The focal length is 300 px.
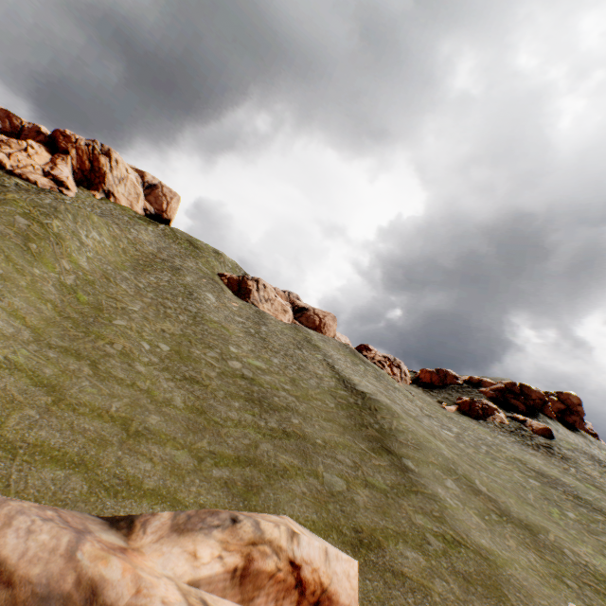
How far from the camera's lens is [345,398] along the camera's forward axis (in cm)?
2689

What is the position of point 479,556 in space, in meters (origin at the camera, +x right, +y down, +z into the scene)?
(7.30, 10.48, 12.53)

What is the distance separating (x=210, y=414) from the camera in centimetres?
1678

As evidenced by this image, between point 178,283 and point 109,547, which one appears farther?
point 178,283

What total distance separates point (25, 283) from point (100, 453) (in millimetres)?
12988

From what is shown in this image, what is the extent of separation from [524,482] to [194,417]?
28.4m

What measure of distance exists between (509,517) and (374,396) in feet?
42.0

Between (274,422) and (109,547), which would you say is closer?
(109,547)

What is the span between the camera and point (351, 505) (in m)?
13.3

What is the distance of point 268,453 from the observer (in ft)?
49.8

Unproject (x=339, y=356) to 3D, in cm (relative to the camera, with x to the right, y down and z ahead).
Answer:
(517, 759, 4300)

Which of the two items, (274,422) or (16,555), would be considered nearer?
(16,555)

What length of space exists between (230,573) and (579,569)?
749 inches

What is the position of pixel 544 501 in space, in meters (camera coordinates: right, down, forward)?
(18.65, 15.29, 23.36)

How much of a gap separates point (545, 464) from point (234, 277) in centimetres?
5252

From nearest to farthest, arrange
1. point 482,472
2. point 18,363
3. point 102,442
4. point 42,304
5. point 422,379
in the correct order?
point 102,442 → point 18,363 → point 42,304 → point 482,472 → point 422,379

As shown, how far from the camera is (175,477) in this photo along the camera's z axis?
11.3 m

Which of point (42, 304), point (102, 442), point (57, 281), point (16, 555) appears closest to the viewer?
point (16, 555)

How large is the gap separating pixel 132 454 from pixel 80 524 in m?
6.45

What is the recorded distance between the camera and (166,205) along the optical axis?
71.9 meters

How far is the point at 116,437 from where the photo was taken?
11.8 metres

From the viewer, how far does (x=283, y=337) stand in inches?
1591

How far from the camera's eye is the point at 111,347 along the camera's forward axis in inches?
711
